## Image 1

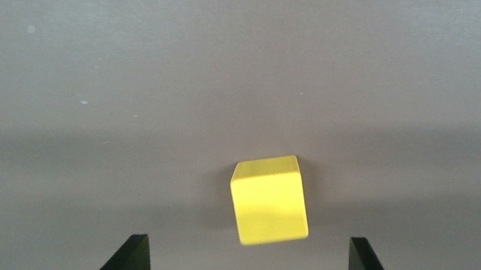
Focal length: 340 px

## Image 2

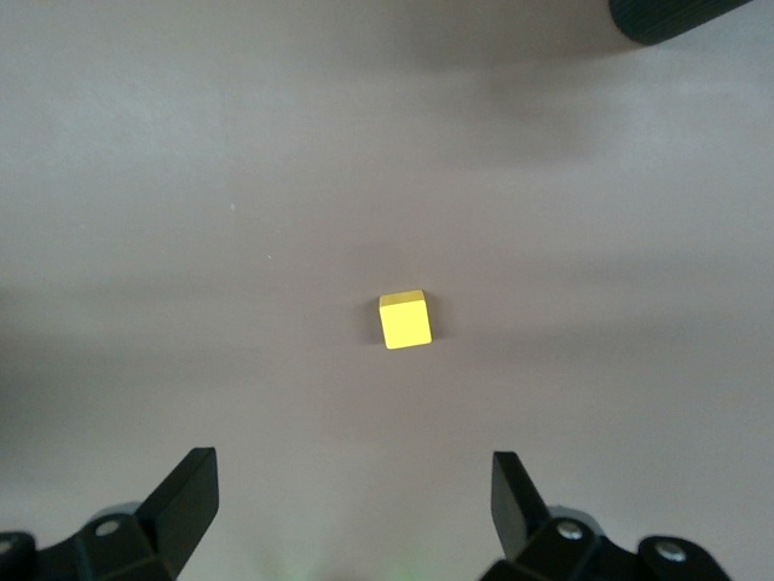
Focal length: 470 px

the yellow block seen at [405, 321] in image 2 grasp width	0.051 m
